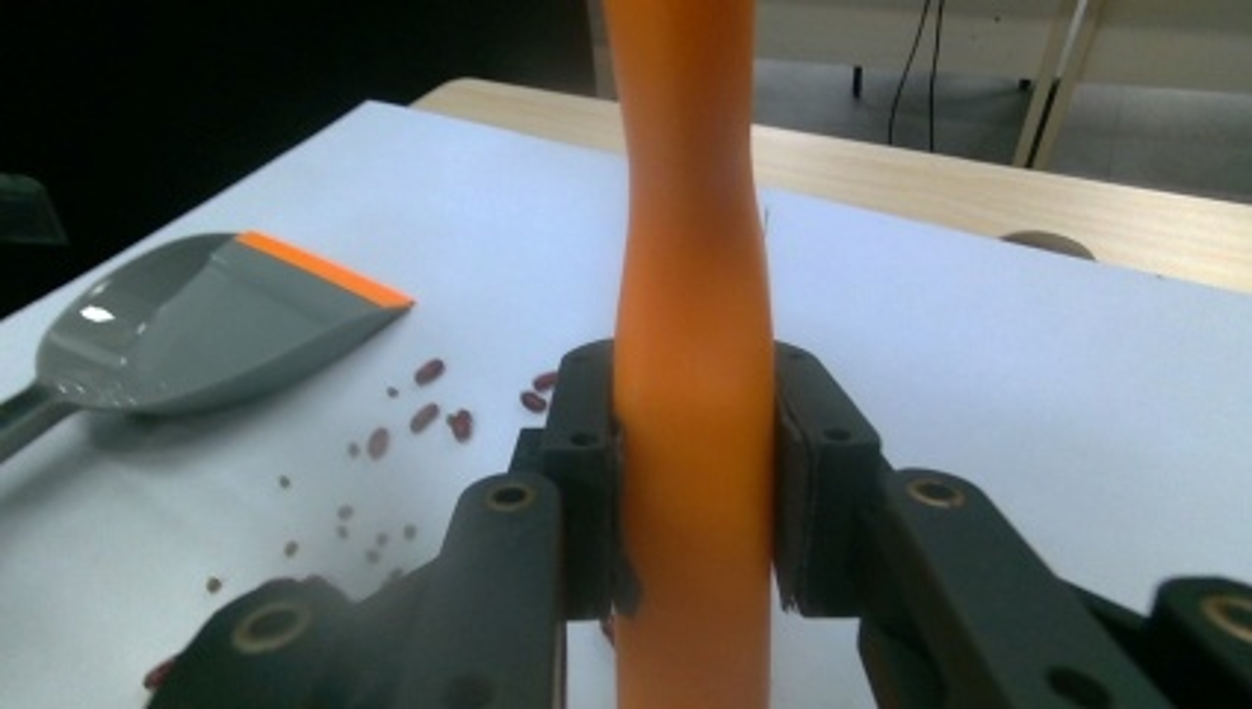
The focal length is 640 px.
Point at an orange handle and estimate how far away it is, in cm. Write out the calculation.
Pixel: (692, 353)
Edge pixels: (614, 355), (771, 353)
Span in pixels = √((771 - 614)² + (355 - 353)²) = 157 px
Real span ≈ 2.1 cm
Distance = focal length · real span / span in pixels = 640 · 2.1 / 157 = 8.6 cm
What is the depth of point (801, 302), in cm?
31.6
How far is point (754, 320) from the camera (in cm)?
8.4
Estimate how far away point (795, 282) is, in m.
0.326
